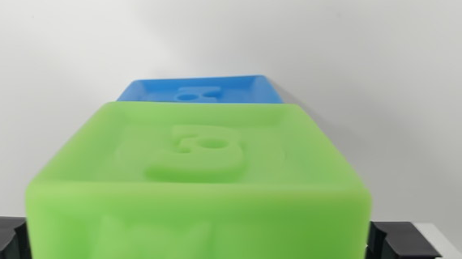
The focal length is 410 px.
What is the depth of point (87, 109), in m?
0.17
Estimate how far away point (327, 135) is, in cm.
17.1
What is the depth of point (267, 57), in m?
0.16
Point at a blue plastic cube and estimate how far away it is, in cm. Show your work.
Pixel: (243, 88)
Opposite edges: (126, 88), (274, 89)
Size in pixels = √((274 − 126)² + (89 − 88)²) = 148 px
Real size ≈ 5.5 cm
Distance = focal length × real size ÷ size in pixels = 410 × 5.5 ÷ 148 = 15.2 cm
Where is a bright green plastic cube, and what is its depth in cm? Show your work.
Pixel: (180, 210)
Opposite edges: (27, 208), (369, 208)
Size in pixels = 369 − 27 = 342 px
Real size ≈ 5.4 cm
Distance = focal length × real size ÷ size in pixels = 410 × 5.4 ÷ 342 = 6.5 cm
